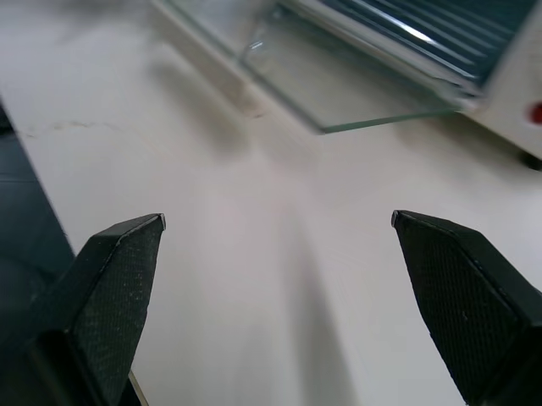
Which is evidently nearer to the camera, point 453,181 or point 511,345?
point 511,345

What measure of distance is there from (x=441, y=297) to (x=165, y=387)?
0.10m

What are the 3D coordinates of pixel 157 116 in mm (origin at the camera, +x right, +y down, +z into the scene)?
(-77, -61, 238)

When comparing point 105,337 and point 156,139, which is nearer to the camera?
point 105,337

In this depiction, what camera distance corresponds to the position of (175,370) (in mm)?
125

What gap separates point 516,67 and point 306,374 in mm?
196

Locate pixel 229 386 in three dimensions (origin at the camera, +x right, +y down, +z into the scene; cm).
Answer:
(-1.4, 7.0, 12.5)

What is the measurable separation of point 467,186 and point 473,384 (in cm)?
17.1

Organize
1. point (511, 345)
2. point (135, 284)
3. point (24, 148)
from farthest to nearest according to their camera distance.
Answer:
point (24, 148), point (135, 284), point (511, 345)

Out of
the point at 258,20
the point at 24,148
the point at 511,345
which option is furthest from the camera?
the point at 258,20

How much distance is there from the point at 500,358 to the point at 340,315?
89 mm

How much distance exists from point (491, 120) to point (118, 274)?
23.0 cm

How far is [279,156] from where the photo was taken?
0.22 m

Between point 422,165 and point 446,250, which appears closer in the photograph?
point 446,250

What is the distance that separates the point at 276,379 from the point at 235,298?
0.122 feet

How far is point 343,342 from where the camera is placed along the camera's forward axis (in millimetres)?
138

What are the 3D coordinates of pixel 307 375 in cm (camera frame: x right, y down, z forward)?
(1.6, 6.9, 13.1)

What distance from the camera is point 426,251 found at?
0.09 m

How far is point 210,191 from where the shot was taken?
193mm

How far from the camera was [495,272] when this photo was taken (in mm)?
64

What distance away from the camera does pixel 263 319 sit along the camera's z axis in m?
0.14

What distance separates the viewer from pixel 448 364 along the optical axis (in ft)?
0.24

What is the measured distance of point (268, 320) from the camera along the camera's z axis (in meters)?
0.14
